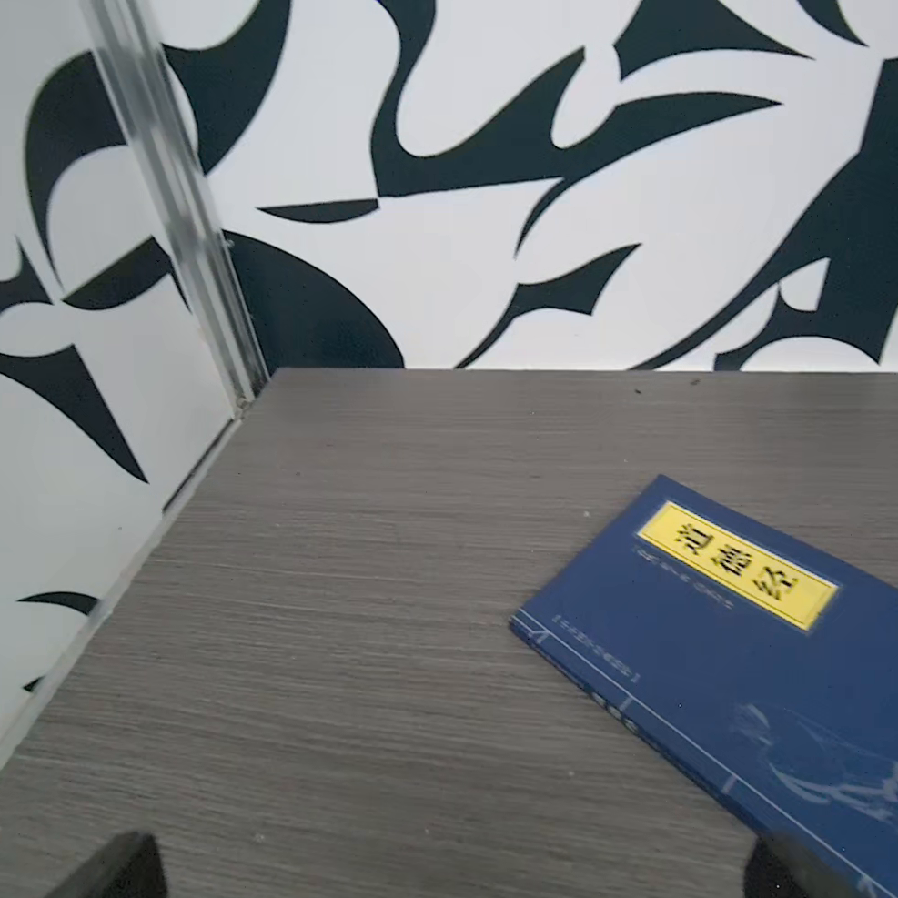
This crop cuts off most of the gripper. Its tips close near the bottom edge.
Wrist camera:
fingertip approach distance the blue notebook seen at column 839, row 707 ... 13.3 centimetres
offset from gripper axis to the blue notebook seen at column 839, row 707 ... right by 16.7 centimetres; down by 9.2 centimetres
